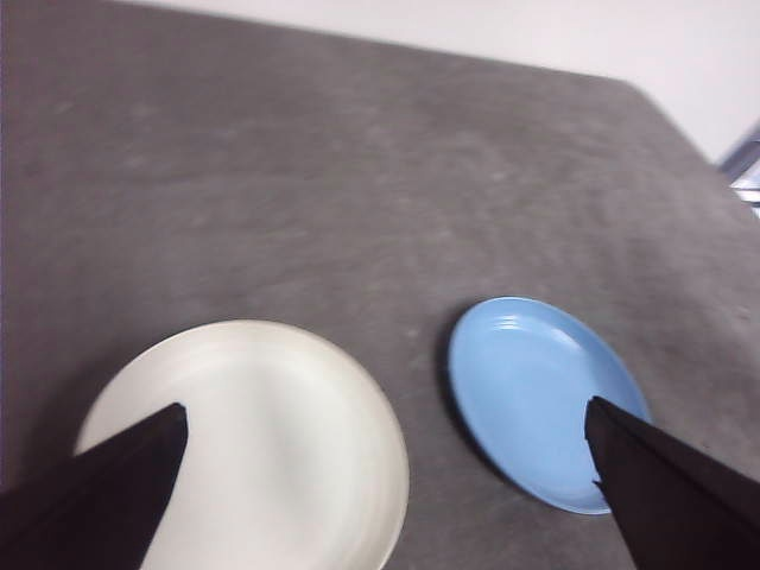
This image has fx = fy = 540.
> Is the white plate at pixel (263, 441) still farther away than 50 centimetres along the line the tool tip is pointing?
nope
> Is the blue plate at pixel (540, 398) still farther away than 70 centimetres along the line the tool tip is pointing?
nope
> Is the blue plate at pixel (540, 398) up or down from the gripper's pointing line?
down
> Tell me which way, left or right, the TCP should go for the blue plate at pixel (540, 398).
right
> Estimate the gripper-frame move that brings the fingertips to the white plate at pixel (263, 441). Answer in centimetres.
8.8 centimetres to the left, 16.1 centimetres down, 20.8 centimetres forward
